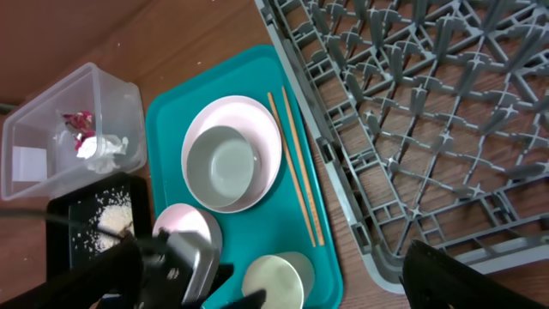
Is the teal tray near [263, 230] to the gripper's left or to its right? The answer is left.
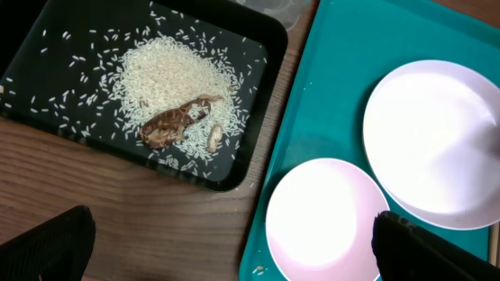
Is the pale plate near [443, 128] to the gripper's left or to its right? The answer is right.
